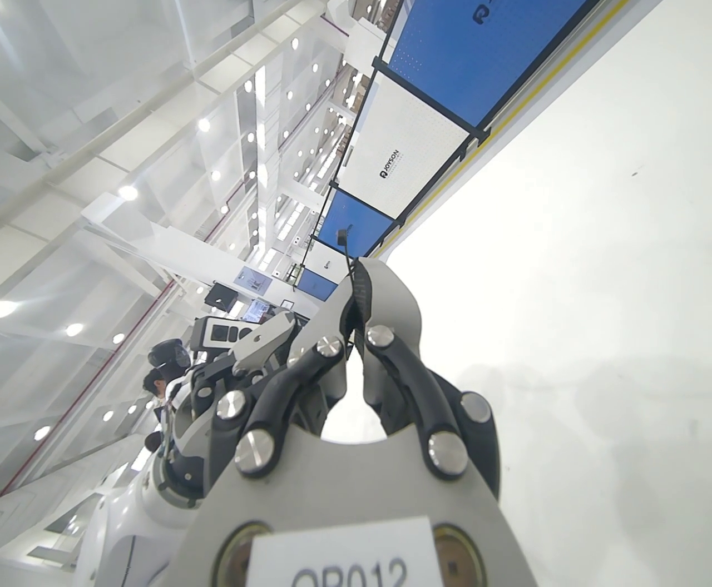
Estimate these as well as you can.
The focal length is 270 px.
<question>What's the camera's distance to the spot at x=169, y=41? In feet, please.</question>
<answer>~11.8 ft.</answer>
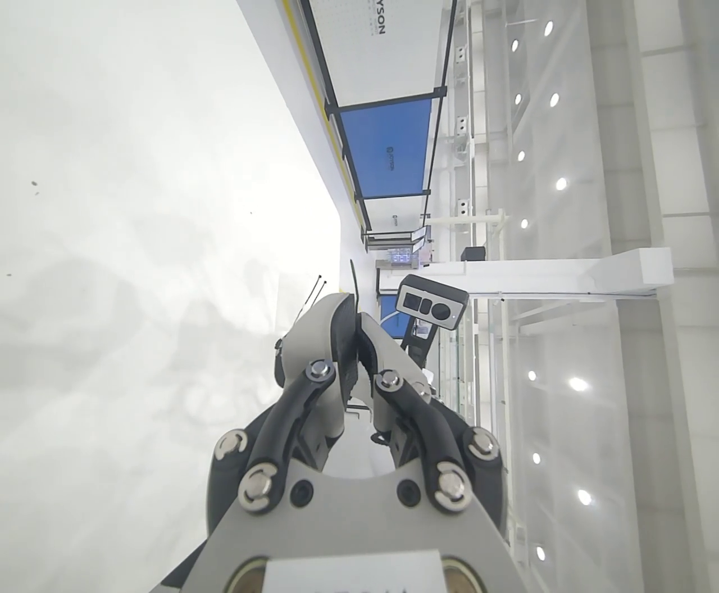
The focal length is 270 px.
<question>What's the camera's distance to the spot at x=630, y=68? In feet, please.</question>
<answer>~8.8 ft.</answer>
